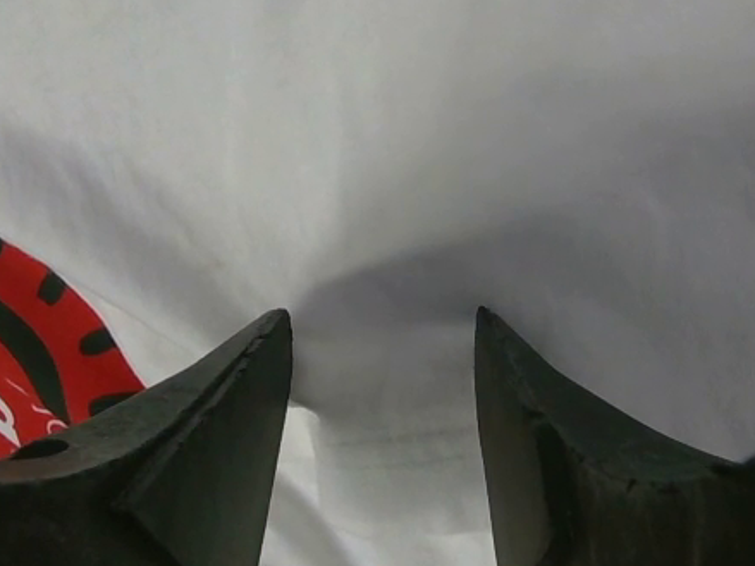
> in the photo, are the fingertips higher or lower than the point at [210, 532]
higher
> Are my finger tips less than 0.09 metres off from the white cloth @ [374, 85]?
yes
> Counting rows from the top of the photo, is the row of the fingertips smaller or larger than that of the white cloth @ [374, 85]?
larger
